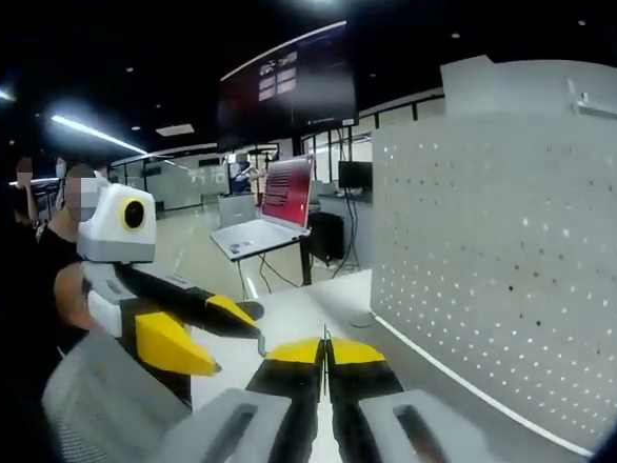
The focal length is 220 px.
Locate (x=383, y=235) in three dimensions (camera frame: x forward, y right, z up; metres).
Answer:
(0.378, 0.133, -0.006)

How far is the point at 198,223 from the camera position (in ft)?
17.016

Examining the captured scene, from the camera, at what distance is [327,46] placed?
47.2 centimetres

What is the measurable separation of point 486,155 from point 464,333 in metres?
0.233

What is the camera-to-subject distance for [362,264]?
2.568 meters

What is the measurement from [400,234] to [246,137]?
0.632 m

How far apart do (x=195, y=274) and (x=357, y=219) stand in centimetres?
217.2

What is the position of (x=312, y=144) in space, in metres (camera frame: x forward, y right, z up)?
(5.830, 0.084, 2.398)

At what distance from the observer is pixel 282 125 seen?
2.046ft

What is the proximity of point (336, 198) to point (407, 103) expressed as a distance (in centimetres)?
252.2

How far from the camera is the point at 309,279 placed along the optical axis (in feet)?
2.997

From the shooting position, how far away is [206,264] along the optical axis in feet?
9.554

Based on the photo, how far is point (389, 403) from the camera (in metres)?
0.048

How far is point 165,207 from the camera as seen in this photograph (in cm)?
515.5

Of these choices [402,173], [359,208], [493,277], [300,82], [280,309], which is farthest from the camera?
[359,208]

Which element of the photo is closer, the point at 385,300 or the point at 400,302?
the point at 400,302

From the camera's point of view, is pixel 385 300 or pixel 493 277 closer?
pixel 493 277

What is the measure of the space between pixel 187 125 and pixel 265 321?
17.898 ft

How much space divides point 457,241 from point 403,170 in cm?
13.4

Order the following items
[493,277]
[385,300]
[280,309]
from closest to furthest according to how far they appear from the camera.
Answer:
[493,277], [385,300], [280,309]

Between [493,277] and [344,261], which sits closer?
[493,277]

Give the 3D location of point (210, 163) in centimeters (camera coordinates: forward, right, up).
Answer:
(532.4, -263.0, 179.6)

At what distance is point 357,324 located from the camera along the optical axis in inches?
16.49
